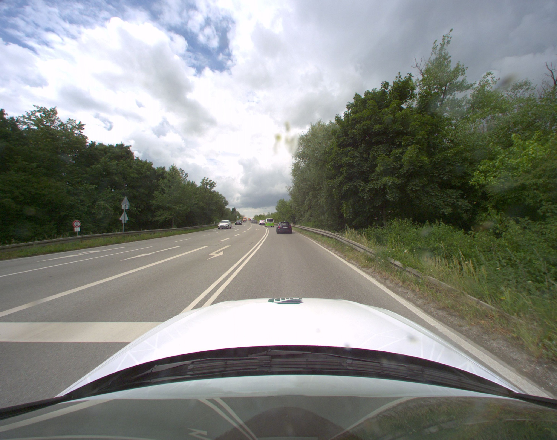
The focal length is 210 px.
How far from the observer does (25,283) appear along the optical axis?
541 cm

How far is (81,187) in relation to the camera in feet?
81.5

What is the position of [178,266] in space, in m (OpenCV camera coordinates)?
(-3.57, 1.61, 7.14)

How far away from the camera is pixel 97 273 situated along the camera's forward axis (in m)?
6.38

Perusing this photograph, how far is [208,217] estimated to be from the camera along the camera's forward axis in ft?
162

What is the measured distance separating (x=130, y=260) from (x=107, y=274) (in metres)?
2.48

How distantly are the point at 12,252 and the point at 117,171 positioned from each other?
23.7 m

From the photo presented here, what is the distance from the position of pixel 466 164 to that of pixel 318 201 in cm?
1222

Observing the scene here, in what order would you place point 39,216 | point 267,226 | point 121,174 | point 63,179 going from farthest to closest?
point 267,226
point 121,174
point 63,179
point 39,216

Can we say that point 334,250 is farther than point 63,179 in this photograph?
No

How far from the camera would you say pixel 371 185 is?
12.4 metres

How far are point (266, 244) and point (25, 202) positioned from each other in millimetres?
22958

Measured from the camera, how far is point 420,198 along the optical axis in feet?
37.3

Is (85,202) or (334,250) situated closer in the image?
(334,250)

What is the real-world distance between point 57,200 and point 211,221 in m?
30.6

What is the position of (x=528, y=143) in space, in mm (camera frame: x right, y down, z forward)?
(9013, -2703, 7623)

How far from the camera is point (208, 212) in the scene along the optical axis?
4758 cm

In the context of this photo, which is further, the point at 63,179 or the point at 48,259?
the point at 63,179

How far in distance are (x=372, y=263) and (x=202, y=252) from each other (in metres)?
8.12

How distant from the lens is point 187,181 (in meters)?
50.5

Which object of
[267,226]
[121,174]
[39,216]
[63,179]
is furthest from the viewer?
[267,226]

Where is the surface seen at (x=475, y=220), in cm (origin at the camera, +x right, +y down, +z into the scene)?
(1149, 8, 1244)

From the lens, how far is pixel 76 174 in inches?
1002
